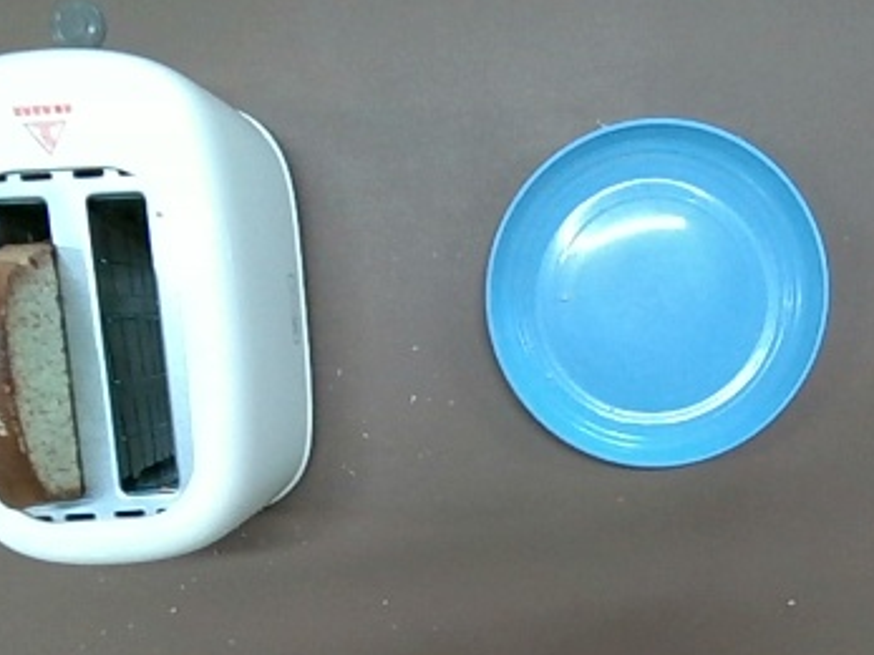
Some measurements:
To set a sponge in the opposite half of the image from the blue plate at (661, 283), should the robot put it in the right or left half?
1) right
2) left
2
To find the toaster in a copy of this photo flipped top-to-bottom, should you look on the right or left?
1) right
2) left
2
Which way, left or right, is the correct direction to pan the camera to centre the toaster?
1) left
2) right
1
